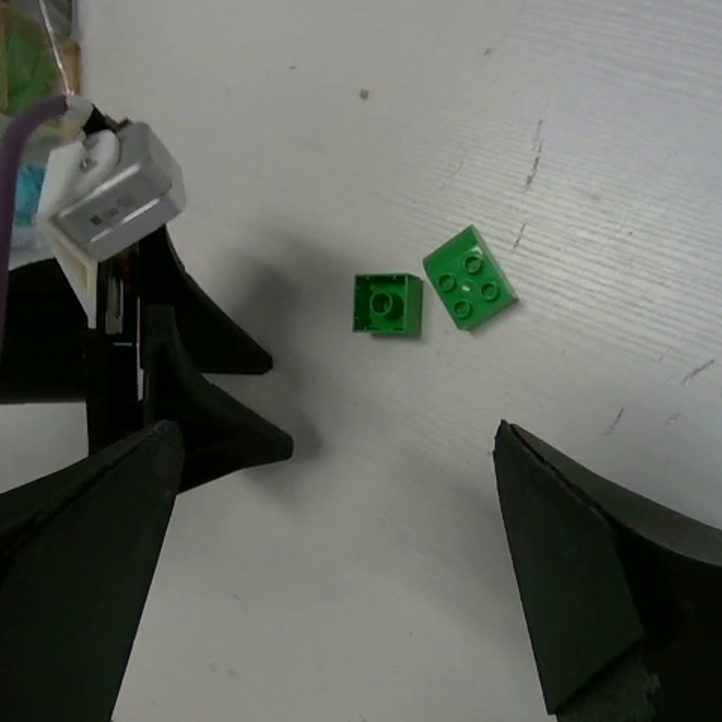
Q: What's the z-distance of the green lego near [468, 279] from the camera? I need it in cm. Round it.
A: 30
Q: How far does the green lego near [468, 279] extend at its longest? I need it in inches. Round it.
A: 2
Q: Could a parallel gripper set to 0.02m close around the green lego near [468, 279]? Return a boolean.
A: false
